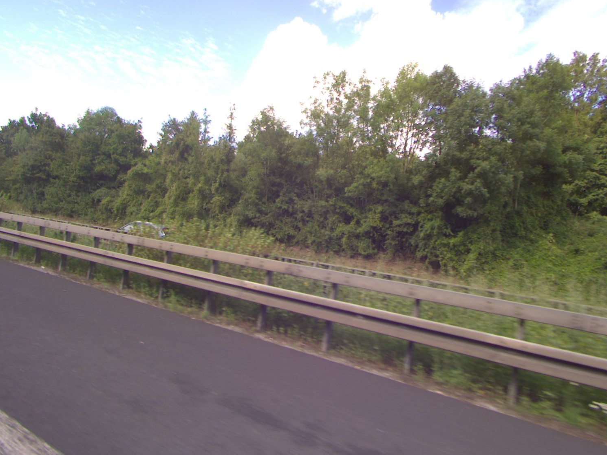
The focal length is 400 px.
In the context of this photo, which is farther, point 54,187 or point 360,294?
point 54,187

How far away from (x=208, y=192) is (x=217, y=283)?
2959cm

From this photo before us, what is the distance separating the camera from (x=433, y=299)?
531 cm

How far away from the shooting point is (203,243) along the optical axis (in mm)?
9620

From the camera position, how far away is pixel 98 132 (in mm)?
48547

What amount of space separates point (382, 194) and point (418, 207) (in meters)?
4.16

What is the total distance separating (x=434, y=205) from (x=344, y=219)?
23.5 ft

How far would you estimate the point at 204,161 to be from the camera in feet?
130

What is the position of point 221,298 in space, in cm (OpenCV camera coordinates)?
(-173, 143, 846)

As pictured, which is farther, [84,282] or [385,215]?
[385,215]

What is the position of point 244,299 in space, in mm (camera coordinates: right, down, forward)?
(-985, 1167, 6745)

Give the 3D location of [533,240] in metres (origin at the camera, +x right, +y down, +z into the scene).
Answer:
(14.50, 0.81, 24.91)

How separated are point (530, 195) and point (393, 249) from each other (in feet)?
30.4

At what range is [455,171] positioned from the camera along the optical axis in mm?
22010

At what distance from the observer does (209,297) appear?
7.71 m

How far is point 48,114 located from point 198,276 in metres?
81.1

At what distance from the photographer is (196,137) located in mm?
39370

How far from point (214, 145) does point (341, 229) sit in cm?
1623

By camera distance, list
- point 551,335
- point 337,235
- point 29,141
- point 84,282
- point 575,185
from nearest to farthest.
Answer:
point 551,335, point 84,282, point 337,235, point 575,185, point 29,141

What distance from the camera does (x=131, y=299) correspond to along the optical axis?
7.98 meters

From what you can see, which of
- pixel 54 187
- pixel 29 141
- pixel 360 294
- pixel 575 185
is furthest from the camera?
pixel 29 141

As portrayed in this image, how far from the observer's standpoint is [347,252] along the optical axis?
1128 inches

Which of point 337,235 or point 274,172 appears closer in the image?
point 337,235
